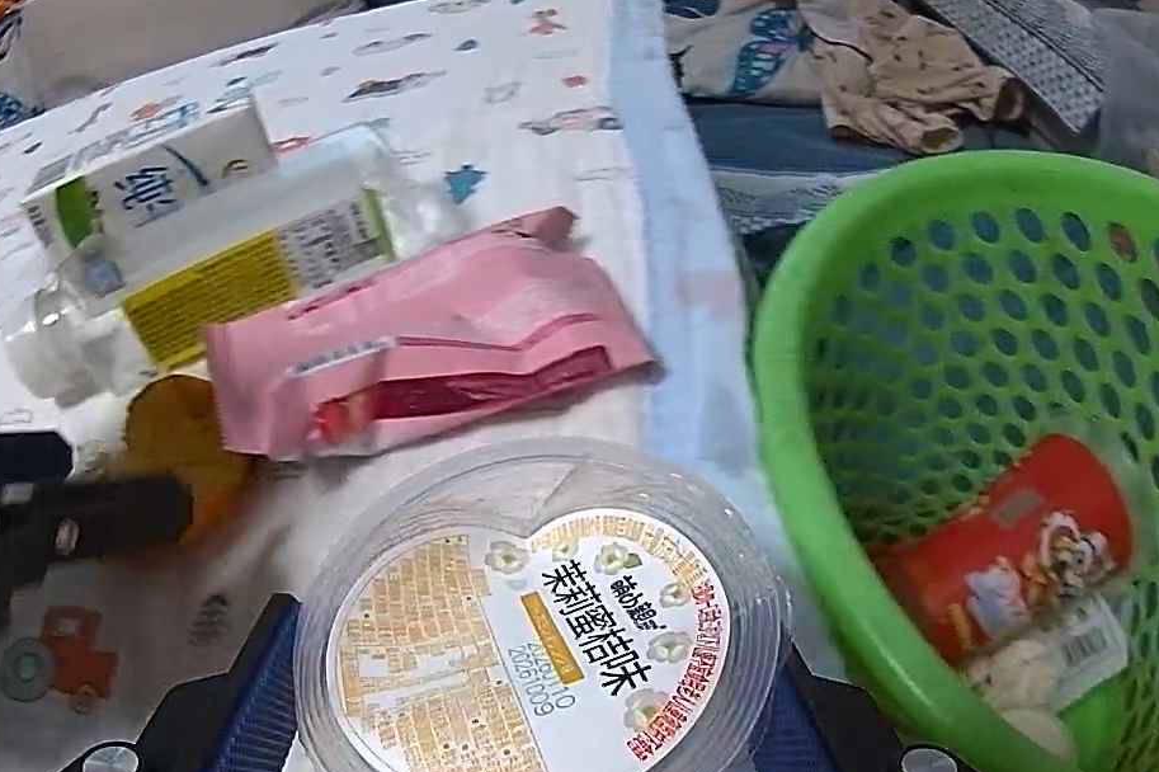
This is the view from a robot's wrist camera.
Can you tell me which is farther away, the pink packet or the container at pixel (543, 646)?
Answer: the pink packet
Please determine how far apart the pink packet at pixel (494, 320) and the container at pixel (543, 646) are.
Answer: 13.4 cm
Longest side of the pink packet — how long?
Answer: 12.2 cm
